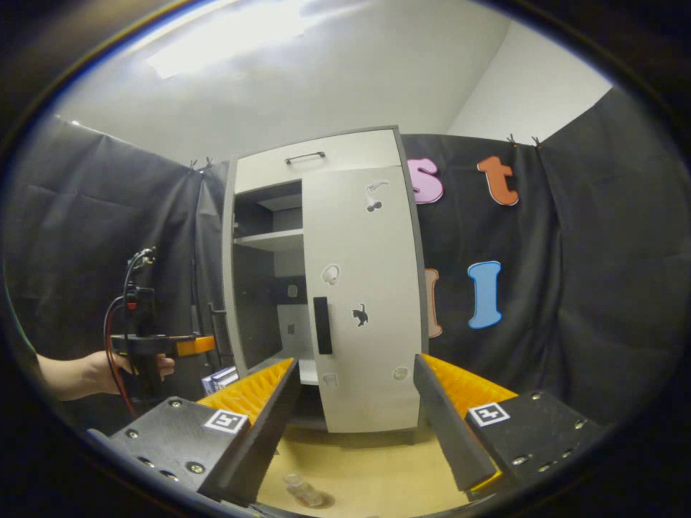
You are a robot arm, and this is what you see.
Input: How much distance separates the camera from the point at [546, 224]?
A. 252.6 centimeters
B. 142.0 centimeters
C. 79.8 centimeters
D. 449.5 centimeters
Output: C
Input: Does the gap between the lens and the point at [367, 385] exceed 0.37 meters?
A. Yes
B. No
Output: A
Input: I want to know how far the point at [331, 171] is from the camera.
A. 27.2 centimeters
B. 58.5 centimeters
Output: B
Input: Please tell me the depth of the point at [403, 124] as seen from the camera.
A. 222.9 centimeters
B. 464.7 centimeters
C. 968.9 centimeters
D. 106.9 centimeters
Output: A
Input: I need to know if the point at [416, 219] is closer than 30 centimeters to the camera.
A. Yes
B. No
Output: B
